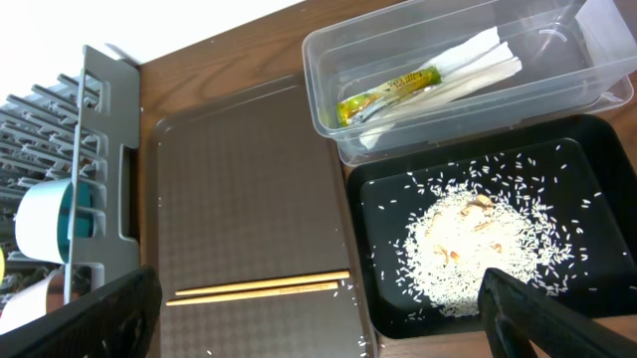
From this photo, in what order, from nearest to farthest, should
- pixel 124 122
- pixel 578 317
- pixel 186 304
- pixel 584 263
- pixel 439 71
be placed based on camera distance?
pixel 578 317 → pixel 584 263 → pixel 439 71 → pixel 186 304 → pixel 124 122

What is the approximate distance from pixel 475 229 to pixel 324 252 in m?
0.173

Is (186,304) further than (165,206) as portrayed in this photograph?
No

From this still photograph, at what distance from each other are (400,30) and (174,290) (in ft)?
1.455

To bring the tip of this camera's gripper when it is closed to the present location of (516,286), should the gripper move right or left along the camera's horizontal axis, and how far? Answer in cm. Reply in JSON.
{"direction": "right", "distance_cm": 5.0}

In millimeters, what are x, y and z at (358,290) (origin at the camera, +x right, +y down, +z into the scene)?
(50, 131, 372)

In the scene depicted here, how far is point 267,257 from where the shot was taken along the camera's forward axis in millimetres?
415

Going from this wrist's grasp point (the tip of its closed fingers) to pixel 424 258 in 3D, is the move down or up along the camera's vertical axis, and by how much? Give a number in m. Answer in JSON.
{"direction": "down", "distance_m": 0.056}

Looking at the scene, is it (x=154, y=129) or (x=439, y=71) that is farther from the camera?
(x=154, y=129)

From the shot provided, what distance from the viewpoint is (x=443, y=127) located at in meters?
0.377

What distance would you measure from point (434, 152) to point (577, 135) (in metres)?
0.149

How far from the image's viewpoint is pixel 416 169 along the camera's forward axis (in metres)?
0.392

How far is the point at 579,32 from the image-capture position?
37.0 cm

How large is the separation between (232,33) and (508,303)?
566 mm

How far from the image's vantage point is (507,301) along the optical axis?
0.082 meters

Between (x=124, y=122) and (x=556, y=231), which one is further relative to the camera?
(x=124, y=122)

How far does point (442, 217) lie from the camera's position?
1.208 ft

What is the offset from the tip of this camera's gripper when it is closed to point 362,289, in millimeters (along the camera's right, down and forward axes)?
(52, 90, 261)

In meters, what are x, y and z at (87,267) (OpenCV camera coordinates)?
(-0.290, 0.114, 0.406)

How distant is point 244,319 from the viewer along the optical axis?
1.317 ft

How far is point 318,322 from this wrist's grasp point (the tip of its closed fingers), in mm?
312

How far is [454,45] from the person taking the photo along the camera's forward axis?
409 mm

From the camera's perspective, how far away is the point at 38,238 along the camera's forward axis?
38.6cm

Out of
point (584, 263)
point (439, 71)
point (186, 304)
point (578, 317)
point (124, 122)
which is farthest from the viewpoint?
point (124, 122)

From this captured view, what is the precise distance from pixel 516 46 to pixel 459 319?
0.328 m

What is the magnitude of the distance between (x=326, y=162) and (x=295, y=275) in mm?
149

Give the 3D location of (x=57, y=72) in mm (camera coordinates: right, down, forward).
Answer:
(-431, -176, 534)
